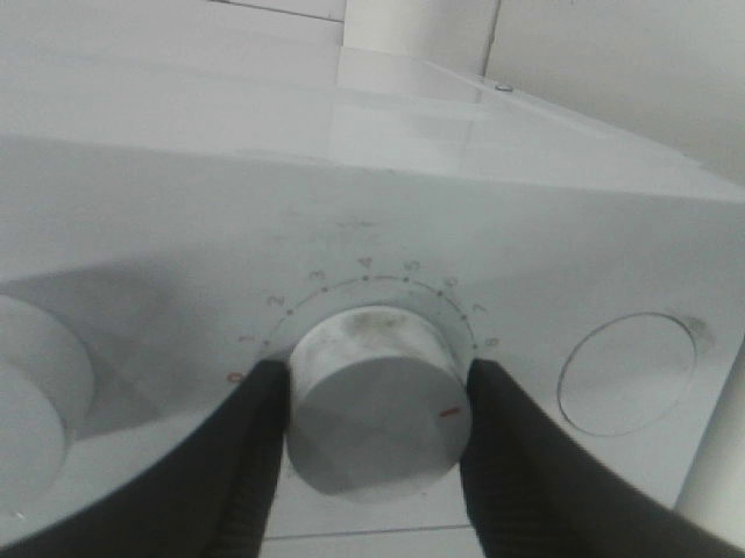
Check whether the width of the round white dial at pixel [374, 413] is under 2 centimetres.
no

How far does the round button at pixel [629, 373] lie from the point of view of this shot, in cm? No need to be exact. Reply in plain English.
From the viewpoint of this photo, the round button at pixel [629, 373] is 13 centimetres away.

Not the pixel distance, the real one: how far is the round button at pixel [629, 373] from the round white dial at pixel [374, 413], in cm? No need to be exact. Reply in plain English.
The actual distance between the round button at pixel [629, 373] and the round white dial at pixel [374, 413] is close to 6 centimetres.

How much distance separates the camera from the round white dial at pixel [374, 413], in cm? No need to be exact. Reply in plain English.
The round white dial at pixel [374, 413] sits 10 centimetres from the camera.

